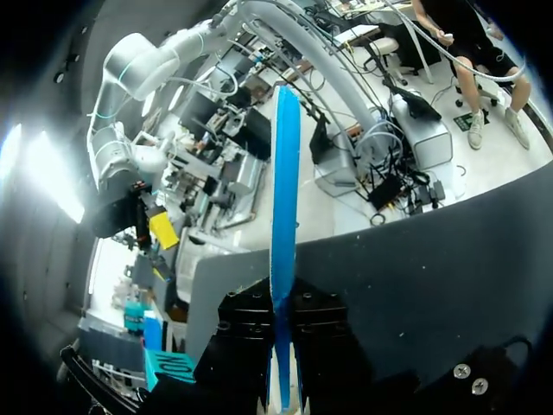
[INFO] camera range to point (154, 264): 0.7 ft
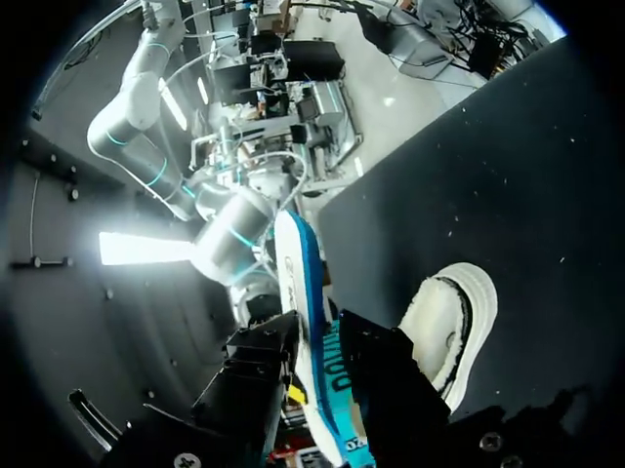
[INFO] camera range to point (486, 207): 0.4 ft
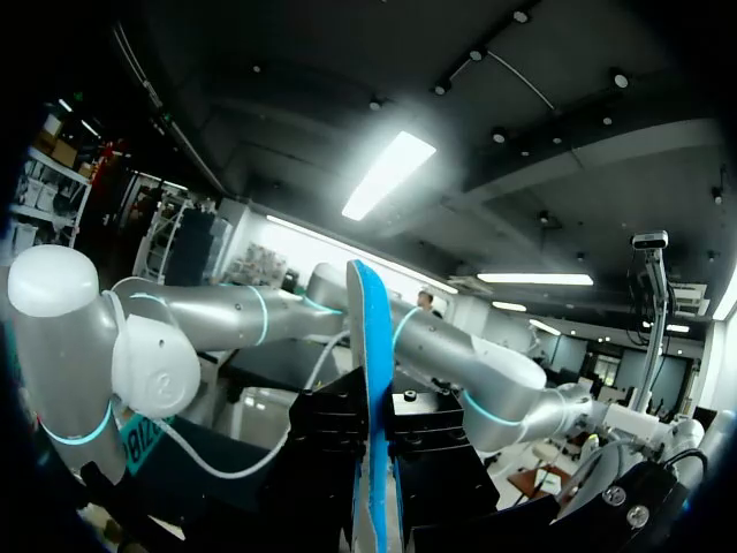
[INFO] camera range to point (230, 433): 3.5 ft
